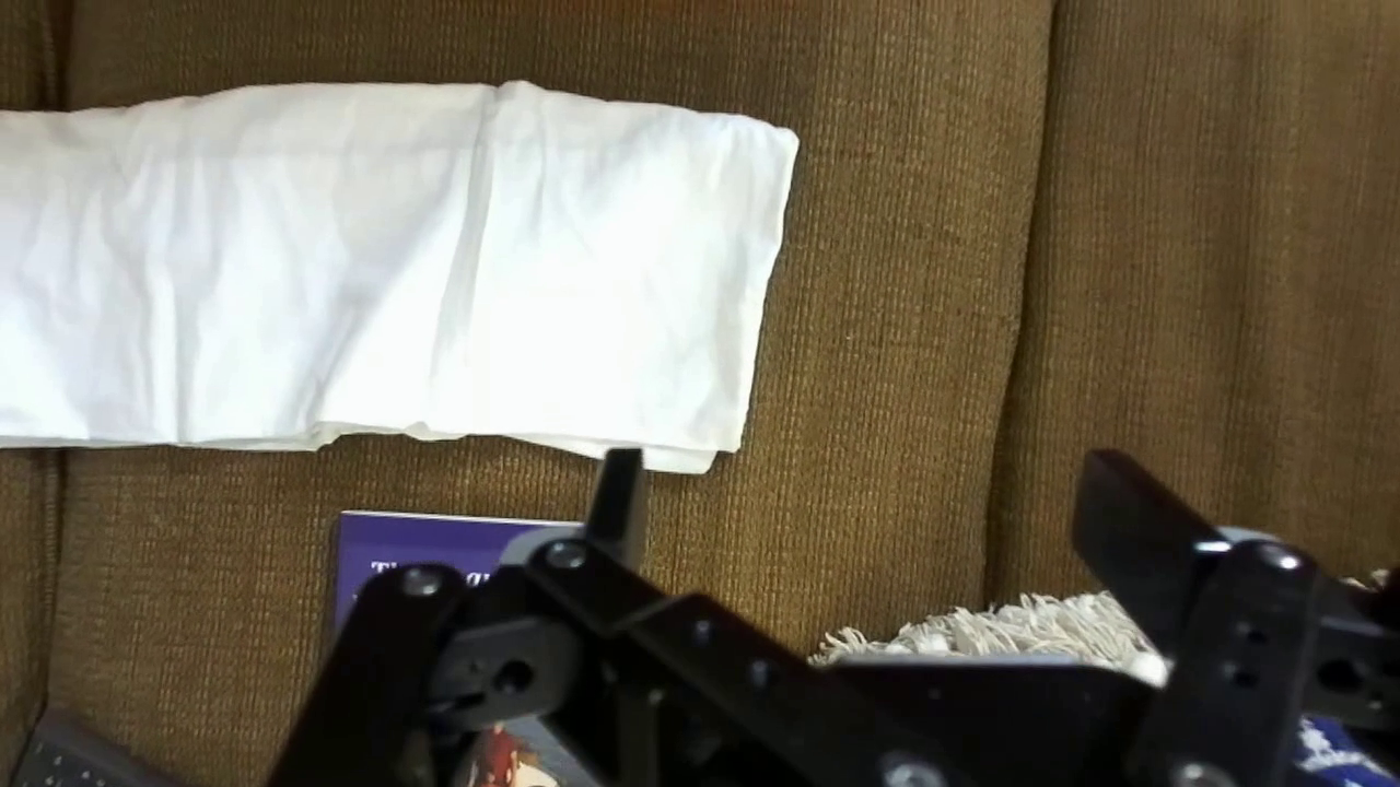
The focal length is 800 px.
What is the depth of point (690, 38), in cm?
41.3
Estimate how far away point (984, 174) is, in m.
0.421
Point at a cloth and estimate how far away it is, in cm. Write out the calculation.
Pixel: (318, 260)
Edges: (387, 432), (400, 86)
Span in the image = sqrt((400 - 387)^2 + (432 - 86)^2) = 346 px
Real span ≈ 17.6 cm
Depth = focal length * real span / span in the image = 800 * 17.6 / 346 = 40.7 cm
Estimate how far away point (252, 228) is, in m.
0.410
